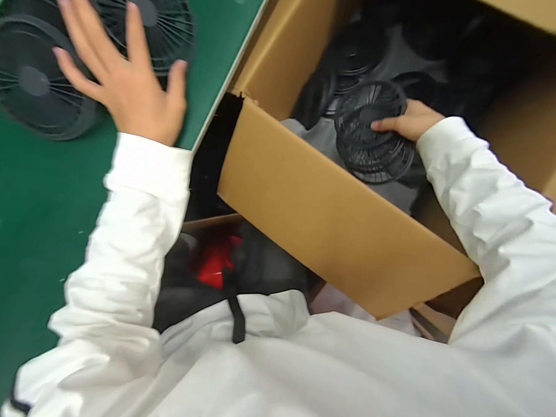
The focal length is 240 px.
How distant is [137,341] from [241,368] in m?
0.127

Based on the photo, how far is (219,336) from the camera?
1.437ft

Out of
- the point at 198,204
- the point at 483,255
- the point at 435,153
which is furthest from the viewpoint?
the point at 198,204

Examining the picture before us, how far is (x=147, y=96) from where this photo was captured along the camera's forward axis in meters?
0.291

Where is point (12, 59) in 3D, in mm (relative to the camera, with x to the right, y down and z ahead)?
(-316, -178, 287)

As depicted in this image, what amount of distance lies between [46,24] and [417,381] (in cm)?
54.4

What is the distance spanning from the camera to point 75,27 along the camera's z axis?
0.261m

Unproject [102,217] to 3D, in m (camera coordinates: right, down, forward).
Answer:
(-0.222, 0.012, 0.305)

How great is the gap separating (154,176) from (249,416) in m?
0.286

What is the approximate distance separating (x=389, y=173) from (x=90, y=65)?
0.501 metres

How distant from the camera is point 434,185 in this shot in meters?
0.395

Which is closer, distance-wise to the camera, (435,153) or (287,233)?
(435,153)

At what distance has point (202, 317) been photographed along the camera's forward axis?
1.590 feet

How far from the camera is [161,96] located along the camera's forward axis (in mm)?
302

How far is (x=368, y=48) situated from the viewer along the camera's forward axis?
627mm

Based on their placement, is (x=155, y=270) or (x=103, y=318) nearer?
(x=103, y=318)

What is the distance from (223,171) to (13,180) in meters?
0.298

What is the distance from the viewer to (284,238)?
0.518 metres

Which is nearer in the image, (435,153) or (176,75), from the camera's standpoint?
(176,75)

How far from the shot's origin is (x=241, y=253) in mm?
637

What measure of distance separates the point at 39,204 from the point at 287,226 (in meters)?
0.402

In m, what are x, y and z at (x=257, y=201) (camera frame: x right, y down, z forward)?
(-0.043, -0.014, 0.507)

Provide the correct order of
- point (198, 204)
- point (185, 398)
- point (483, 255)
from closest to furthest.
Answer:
point (185, 398)
point (483, 255)
point (198, 204)
